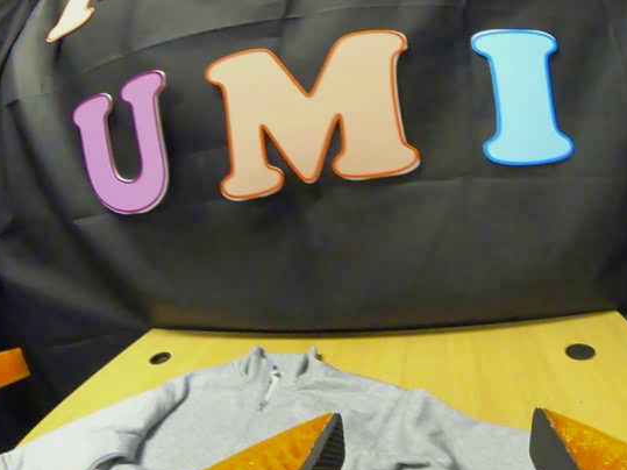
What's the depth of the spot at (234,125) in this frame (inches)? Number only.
27.1

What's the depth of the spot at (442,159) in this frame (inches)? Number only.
24.8

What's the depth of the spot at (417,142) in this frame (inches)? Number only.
25.1

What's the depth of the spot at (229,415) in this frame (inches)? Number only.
19.9

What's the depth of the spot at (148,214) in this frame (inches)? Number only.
30.3

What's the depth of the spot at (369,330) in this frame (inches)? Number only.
27.9

